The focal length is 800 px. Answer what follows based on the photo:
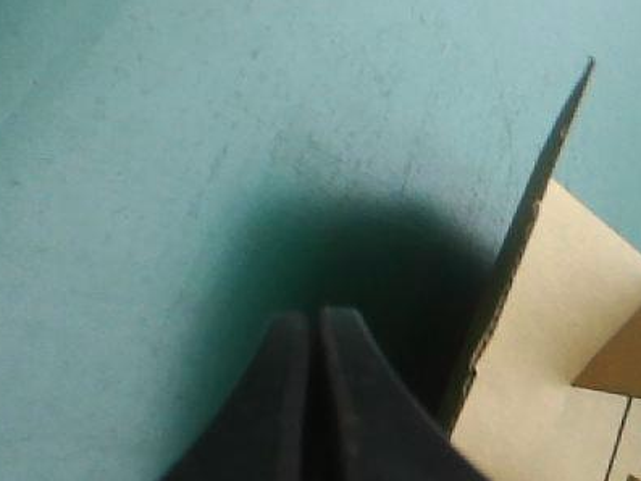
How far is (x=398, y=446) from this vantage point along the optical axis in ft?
0.270

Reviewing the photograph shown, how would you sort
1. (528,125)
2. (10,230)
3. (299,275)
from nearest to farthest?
(10,230) → (299,275) → (528,125)

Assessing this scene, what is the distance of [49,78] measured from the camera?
263mm

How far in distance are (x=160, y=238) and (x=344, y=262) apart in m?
0.085

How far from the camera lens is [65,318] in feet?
0.841

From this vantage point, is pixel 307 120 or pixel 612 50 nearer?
pixel 307 120

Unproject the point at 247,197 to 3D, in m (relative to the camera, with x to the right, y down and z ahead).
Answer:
(-0.028, -0.017, 0.308)

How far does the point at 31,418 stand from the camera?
0.246 metres

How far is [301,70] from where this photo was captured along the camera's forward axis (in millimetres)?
335

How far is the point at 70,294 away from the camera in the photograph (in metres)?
0.259

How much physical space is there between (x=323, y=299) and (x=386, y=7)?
5.87 inches

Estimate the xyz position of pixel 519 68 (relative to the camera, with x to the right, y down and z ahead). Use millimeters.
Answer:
(110, -95, 437)

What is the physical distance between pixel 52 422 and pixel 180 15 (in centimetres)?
15.3

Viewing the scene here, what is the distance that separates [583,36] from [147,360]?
0.349m

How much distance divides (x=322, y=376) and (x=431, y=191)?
11.18 inches

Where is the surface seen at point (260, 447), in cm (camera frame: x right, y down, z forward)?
(-0.6, 2.1, 8.3)

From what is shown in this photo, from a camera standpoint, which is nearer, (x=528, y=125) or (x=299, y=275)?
(x=299, y=275)

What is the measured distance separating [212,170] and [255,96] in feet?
0.130

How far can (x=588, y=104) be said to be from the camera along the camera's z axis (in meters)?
0.474

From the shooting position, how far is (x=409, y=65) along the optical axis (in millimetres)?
380

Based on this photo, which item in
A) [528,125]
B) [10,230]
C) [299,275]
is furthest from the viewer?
[528,125]

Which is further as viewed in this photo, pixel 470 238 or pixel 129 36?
pixel 470 238

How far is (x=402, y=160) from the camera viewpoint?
36.7 cm
